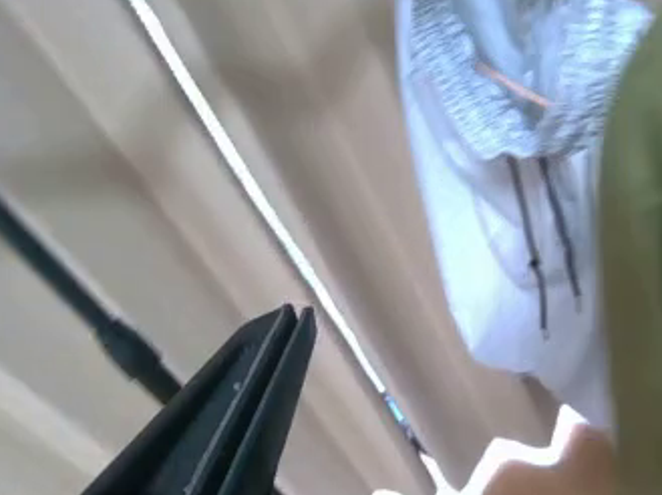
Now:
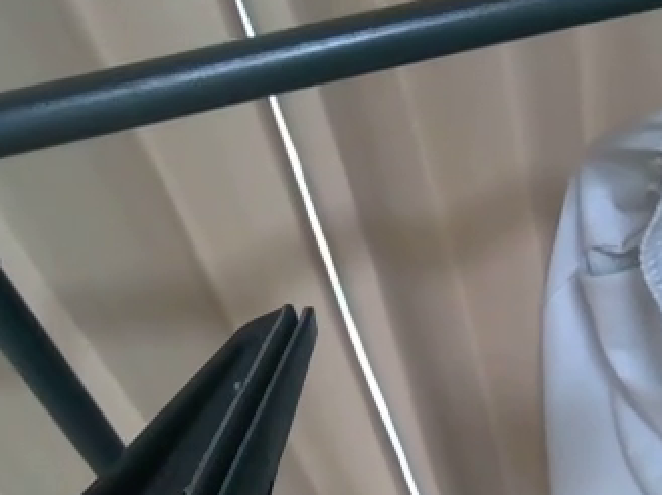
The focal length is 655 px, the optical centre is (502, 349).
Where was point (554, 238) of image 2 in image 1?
[391, 63]
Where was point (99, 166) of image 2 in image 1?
out of view
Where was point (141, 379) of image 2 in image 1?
[82, 240]
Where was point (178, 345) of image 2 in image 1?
[99, 202]
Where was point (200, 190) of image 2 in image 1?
[77, 57]
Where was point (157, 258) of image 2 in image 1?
[60, 124]
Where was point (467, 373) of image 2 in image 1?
[355, 202]
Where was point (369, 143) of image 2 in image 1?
out of view
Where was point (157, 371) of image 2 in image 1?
[88, 228]
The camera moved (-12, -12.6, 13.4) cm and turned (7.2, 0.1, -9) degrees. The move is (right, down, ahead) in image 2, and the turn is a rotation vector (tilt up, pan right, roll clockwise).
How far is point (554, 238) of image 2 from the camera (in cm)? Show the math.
Match in image 1: (391, 63)
Lens distortion: small
Without the rotation = (391, 63) rotated by (-7.2, -0.1, 9) degrees = (433, 143)
Parallax in x = 433 - 554 = -121 px
Pixels from centre = 433 - 502 = -69 px
Depth = (focal length · move right - pixels from centre · move ahead) / parallax = (655 · (-12) - (-69) · 13.4) / (-121) = (-7860 - (-924.6)) / (-121) = -6935.4 / (-121) = 57.3 cm
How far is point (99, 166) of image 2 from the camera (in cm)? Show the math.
Match in image 1: out of view, so can't triangulate
Depth by eye ≈ 45.3 cm
